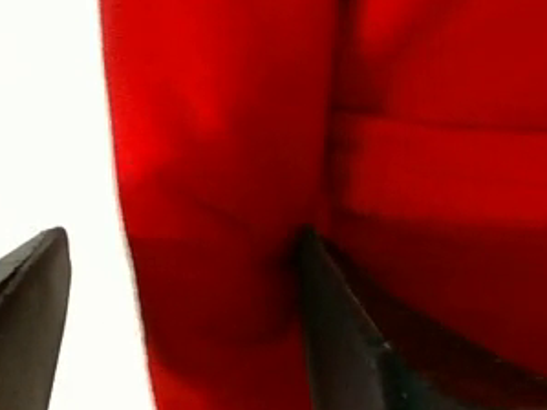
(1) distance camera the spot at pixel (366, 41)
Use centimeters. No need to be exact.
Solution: It's roughly 13 centimeters from the lens.
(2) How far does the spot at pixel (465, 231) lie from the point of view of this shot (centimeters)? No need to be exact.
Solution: Roughly 12 centimeters.
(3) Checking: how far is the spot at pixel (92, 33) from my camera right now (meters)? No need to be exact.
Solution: About 0.21 meters.
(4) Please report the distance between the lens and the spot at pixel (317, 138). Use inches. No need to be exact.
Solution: Its depth is about 5 inches.
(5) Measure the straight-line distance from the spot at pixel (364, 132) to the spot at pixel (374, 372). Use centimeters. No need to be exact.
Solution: ~6 centimeters
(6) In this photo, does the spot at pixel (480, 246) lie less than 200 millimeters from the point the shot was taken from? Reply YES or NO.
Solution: YES
